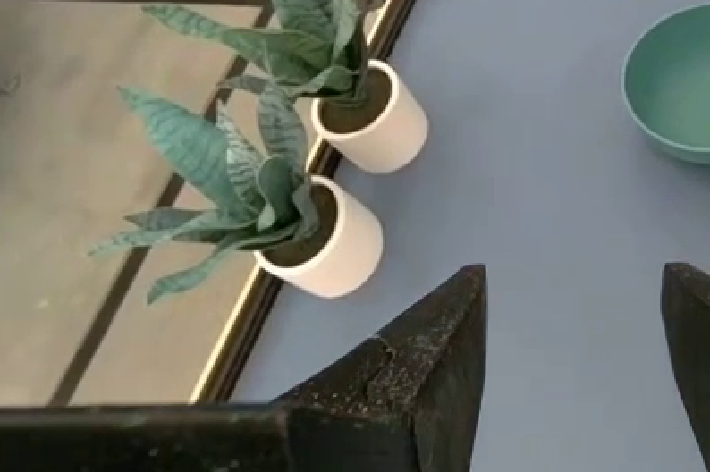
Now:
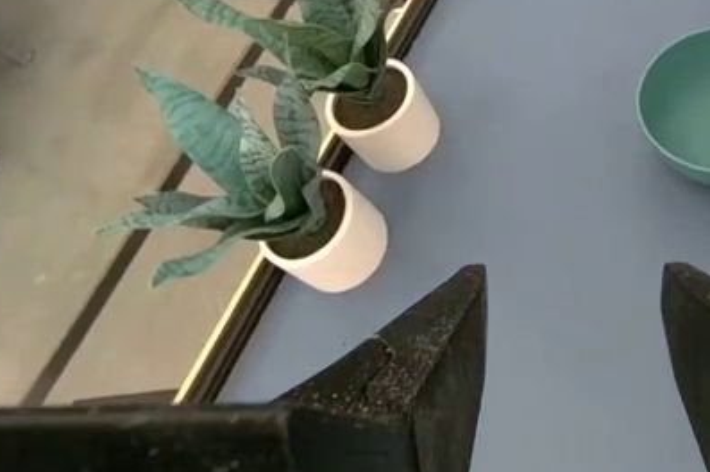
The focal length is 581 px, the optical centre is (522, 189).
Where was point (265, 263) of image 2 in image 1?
[262, 273]
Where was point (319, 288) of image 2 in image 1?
[317, 294]
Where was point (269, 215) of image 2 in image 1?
[260, 225]
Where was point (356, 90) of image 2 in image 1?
[340, 93]
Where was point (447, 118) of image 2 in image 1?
[435, 116]
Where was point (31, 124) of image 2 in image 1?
[20, 150]
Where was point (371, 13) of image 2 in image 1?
[348, 15]
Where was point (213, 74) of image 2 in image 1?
[200, 88]
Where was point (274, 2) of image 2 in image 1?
[256, 11]
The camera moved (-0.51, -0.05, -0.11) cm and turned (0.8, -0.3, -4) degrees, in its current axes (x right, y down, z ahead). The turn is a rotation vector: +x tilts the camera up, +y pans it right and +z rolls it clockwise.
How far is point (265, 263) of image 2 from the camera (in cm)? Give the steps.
Same point in image 1: (262, 273)
Lens distortion: small
Without the rotation = (262, 273) rotated by (-0.8, 0.3, 4) degrees = (260, 263)
Disparity in x = 260 - 265 = -5 px, too small to triangulate
Depth by eye ≈ 58.4 cm
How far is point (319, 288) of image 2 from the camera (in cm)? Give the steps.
Same point in image 1: (317, 294)
Lens distortion: small
Without the rotation = (317, 294) rotated by (-0.8, 0.3, 4) degrees = (313, 288)
Disparity in x = 313 - 319 = -6 px, too small to triangulate
Depth by eye ≈ 55.2 cm
